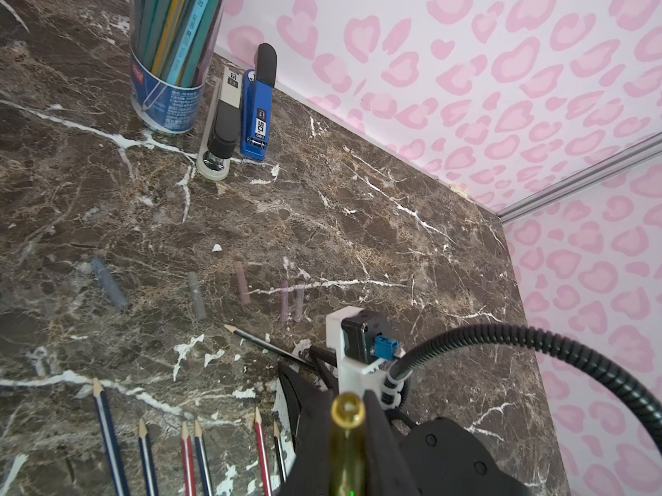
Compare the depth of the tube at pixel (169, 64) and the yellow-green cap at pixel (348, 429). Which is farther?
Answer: tube
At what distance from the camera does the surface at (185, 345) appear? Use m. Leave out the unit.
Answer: 0.280
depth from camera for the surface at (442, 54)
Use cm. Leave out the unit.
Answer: 45.4
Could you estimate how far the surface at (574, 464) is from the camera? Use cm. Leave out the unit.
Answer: 59.0
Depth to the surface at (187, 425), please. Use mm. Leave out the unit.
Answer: 260
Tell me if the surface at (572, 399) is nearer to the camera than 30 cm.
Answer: nope
